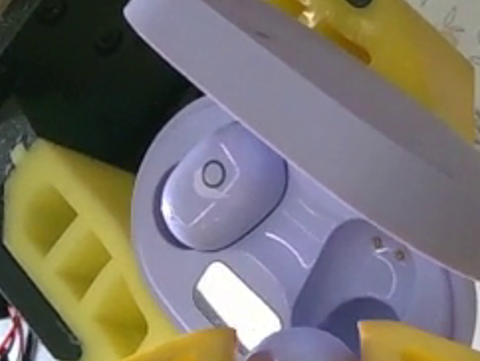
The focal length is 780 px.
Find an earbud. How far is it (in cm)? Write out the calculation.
Position in the image: (227, 185)
Edges: (187, 156), (256, 225)
Size in pixels = √((256 - 187)² + (225 - 156)²) = 98 px
True size ≈ 1.5 cm
Distance = focal length · true size / size in pixels = 780 · 1.5 / 98 = 11.9 cm
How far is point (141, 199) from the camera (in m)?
0.13
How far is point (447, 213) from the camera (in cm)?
8.2
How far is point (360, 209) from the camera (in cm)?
8.1
